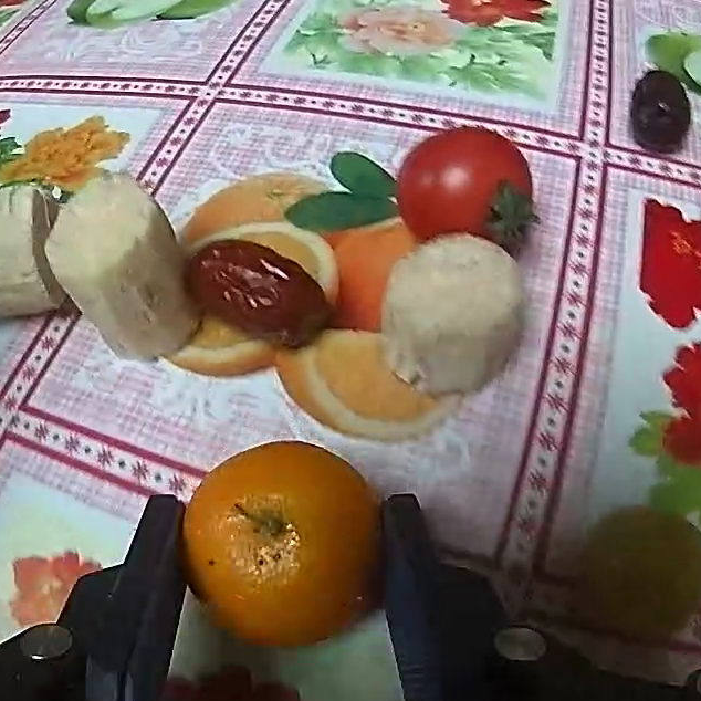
If this photo were mirrored horizontally, would the orange at column 282, row 522 appear to the left or right of the tomato at column 467, row 178? Format: JSON

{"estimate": "right"}

Were the tomato at column 467, row 178 exchanged with an item placed at the very middle of the picture, in which direction, left or right, would the tomato at column 467, row 178 be carried? Format: JSON

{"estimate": "left"}

Ranking the objects by how close they appear to the image's bottom edge, closest first, does the orange at column 282, row 522 rank above the tomato at column 467, row 178? Format: JSON

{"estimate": "yes"}

